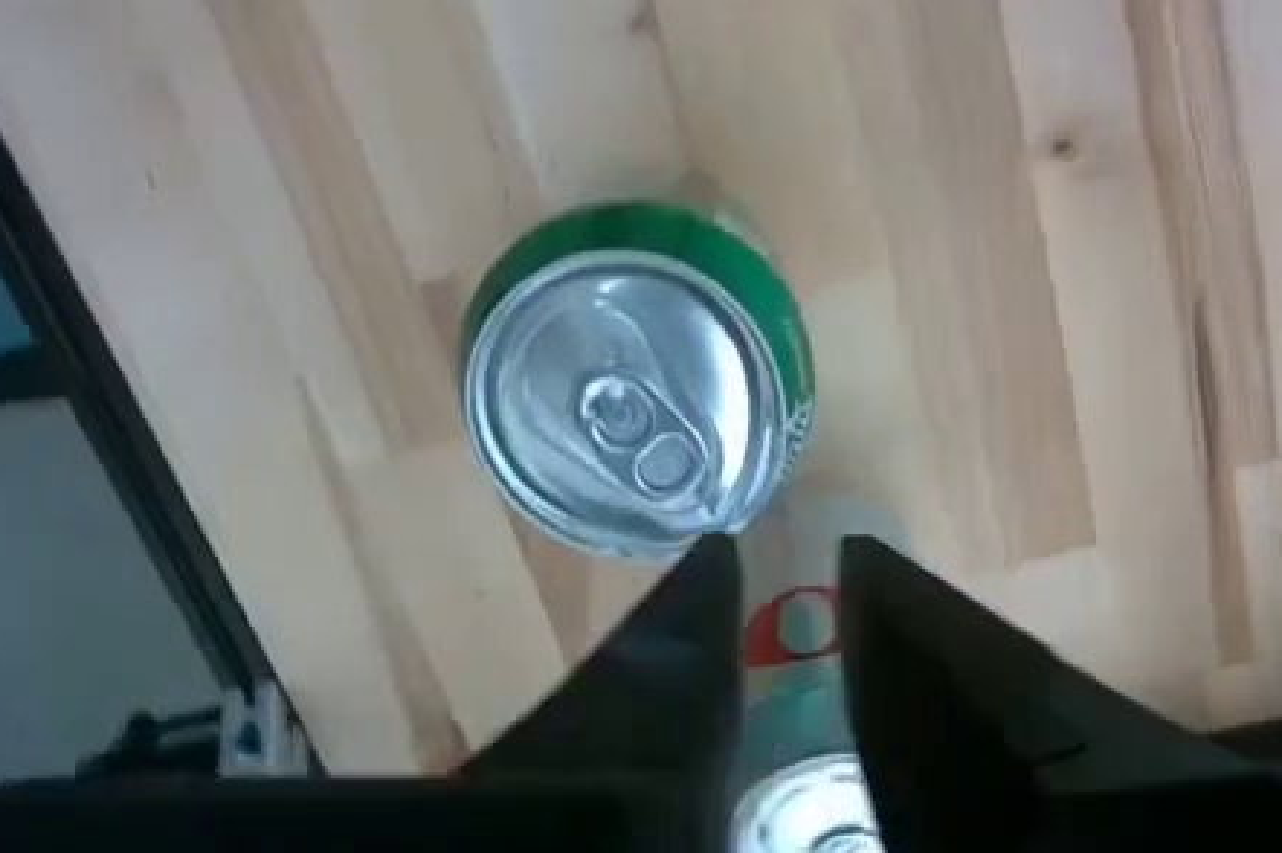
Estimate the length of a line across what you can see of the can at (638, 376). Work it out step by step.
Real size ~ 6.1 cm
Endpoints: (638, 201), (638, 558)
Size in pixels = 558 - 201 = 357 px
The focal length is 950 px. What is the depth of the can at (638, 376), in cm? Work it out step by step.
Distance from the camera = focal length * real size / size in pixels = 950 * 6.1 / 357 = 16.2 cm
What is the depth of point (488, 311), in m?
0.16
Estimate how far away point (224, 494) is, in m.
0.30
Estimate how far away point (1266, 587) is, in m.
0.30
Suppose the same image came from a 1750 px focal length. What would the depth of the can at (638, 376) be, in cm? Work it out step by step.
Distance from the camera = focal length * real size / size in pixels = 1750 * 6.1 / 357 = 29.9 cm
